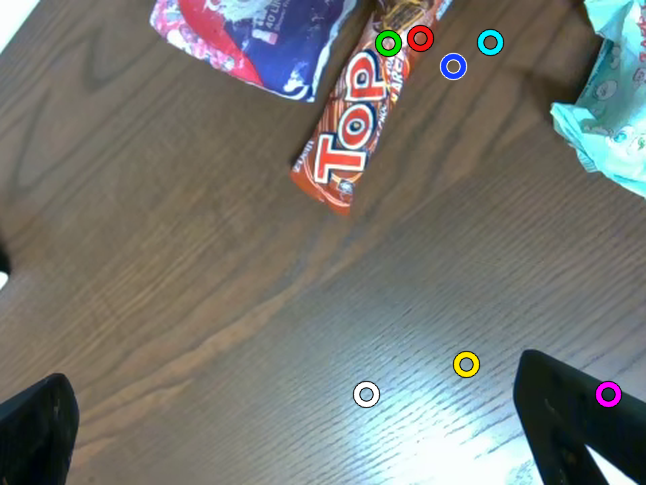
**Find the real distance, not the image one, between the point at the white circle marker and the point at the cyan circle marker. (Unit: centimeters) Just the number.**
25.8

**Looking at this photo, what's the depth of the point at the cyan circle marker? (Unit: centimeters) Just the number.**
29.2

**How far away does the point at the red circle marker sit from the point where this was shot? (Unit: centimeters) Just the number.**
28.6

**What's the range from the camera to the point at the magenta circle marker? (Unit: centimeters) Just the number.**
7.7

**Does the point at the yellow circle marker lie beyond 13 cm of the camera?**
Yes

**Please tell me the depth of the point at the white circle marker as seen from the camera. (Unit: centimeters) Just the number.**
33.2

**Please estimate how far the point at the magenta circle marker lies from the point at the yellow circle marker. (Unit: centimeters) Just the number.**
25.0

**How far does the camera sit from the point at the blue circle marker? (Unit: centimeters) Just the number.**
29.8

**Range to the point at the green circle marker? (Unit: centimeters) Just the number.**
28.2

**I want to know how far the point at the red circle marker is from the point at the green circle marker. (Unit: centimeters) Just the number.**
2.2

